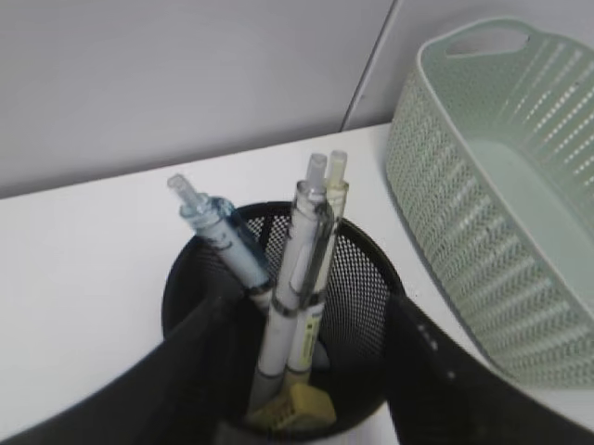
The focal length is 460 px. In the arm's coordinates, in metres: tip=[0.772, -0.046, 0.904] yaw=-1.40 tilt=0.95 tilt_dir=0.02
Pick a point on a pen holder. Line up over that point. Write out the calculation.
Pen holder: at (363, 278)
Spot straight below the gripper: (263, 398)
Gap right in the image ~ 0.033 m
Gap up in the image ~ 0.039 m
Image right, in the arm's axes = (cos(yaw), sin(yaw)) = (cos(-1.40), sin(-1.40)) = (0.170, -0.985)
Image up, in the arm's axes = (-sin(yaw), cos(yaw)) = (0.985, 0.170)
Move = gap right * image right + gap up * image up = 0.033 * (0.170, -0.985) + 0.039 * (0.985, 0.170) = (0.044, -0.026) m
Goal = tip + move = (0.772, -0.046) + (0.044, -0.026) = (0.816, -0.072) m
Length of the move = sqrt(0.044**2 + (-0.026)**2) = 0.051 m
Lined up to begin with (within 0.02 m)? 0.051 >= 0.02, so no
